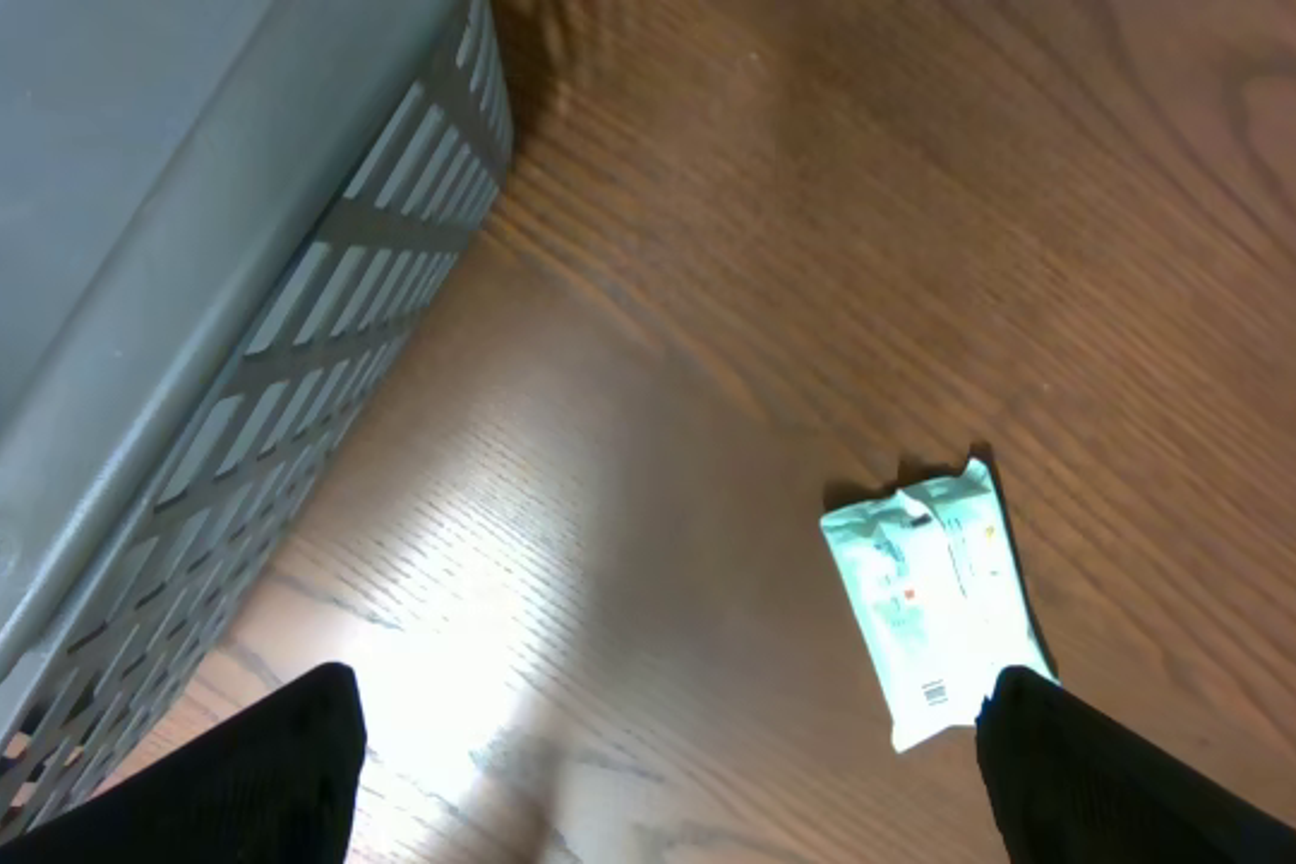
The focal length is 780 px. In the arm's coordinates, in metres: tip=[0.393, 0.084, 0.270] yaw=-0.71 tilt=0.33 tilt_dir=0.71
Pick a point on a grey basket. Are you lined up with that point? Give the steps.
Grey basket: at (178, 313)
Going straight down, the gripper lands at: (635, 424)
Error right in the image ≈ -0.067 m
Error up in the image ≈ 0.048 m
Image right, in the arm's axes = (cos(yaw), sin(yaw)) = (cos(-0.71), sin(-0.71)) = (0.758, -0.652)
Image up, in the arm's axes = (-sin(yaw), cos(yaw)) = (0.652, 0.758)
Move = error right × image right + error up × image up = -0.067 × (0.758, -0.652) + 0.048 × (0.652, 0.758) = (-0.019, 0.080) m
Target = tip + move = (0.393, 0.084) + (-0.019, 0.080) = (0.374, 0.164) m
Length of the move = √((-0.019)² + 0.080²) = 0.082 m
Lined up (within 0.02 m)? 0.082 ≥ 0.02, so no
